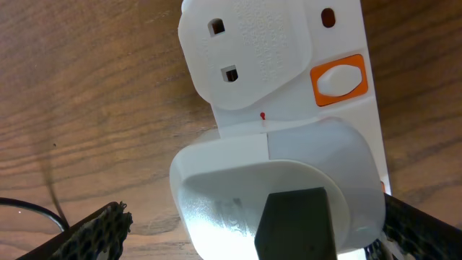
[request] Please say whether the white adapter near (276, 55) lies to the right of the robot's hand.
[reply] yes
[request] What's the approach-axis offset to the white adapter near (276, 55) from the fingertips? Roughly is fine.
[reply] approximately 0.02m
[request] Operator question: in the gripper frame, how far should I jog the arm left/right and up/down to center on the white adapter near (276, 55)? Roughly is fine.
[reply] right: 0.02m; up: 0.06m
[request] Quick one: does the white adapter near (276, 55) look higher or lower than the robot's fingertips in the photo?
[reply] higher
